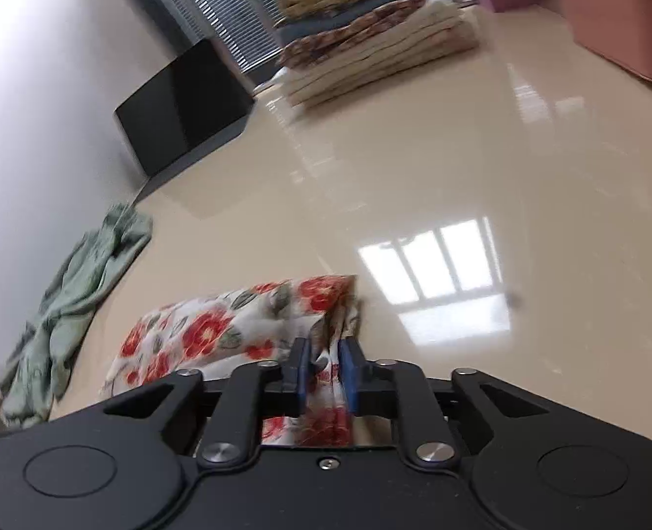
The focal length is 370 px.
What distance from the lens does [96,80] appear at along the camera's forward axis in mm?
658

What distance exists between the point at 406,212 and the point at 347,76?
0.286 meters

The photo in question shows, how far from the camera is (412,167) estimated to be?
0.250m

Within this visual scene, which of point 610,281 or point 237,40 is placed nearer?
point 610,281

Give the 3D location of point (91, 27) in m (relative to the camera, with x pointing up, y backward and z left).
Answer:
(0.592, -0.631, 0.593)

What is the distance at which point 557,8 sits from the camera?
0.337 metres

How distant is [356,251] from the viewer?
21.8 cm

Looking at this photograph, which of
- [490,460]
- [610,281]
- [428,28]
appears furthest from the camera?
[428,28]

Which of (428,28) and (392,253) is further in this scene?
(428,28)

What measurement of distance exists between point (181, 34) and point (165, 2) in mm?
104

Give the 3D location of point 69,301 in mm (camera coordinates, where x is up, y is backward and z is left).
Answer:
(-48, -380, 325)

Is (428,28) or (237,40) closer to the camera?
(428,28)

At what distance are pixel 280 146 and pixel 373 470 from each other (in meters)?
0.411

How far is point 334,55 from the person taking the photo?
0.399 m

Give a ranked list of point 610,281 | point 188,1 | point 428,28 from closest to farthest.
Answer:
point 610,281 < point 428,28 < point 188,1

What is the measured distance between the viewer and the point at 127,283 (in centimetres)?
38.0

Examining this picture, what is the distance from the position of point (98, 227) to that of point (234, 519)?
30.39 inches

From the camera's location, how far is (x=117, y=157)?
0.713m

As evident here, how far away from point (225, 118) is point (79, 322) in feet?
1.557

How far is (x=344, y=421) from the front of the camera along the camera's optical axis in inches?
4.87

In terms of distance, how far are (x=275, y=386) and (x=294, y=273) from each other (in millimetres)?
144

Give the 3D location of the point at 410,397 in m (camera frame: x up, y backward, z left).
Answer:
(-0.030, -0.077, -0.019)

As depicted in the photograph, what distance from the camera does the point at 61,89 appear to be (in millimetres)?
573
